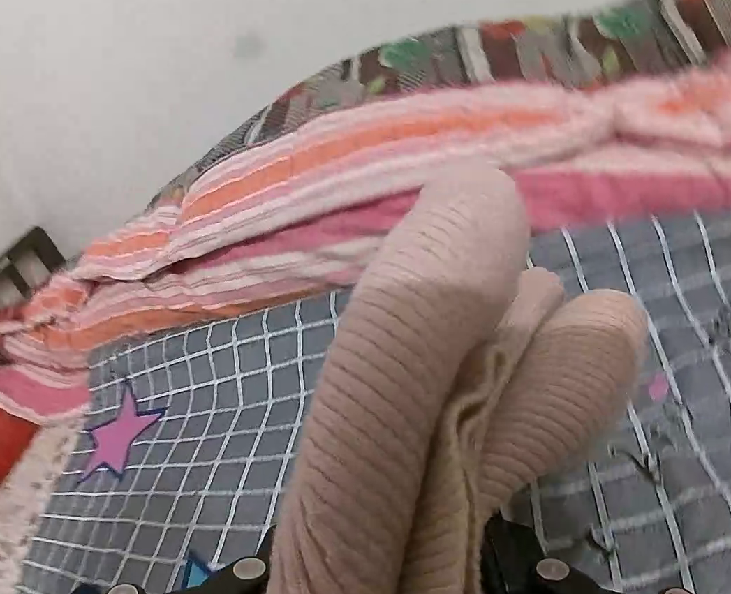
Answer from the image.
**How far is the folded sweater at (393,433) from me, looking through this camera? (in cm)**
6.9

**From the camera's point of view, which is nearer: the surface at (526,172) or the surface at (126,120)?**
surface at (526,172)

**What's the depth to the surface at (57,508)? (in cm)**
42.3

**Report the depth value at the surface at (324,144). (in cm)**
45.5

